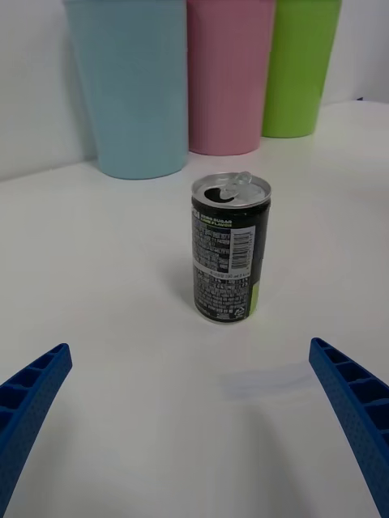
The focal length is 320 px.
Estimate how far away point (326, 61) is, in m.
0.58
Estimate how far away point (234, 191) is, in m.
0.21
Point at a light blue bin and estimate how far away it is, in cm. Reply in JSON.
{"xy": [134, 82], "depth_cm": 41.0}
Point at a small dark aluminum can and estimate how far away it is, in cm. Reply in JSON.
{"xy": [228, 251], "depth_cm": 20.7}
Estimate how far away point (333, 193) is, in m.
0.43
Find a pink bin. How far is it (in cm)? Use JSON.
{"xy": [228, 73], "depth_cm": 48.9}
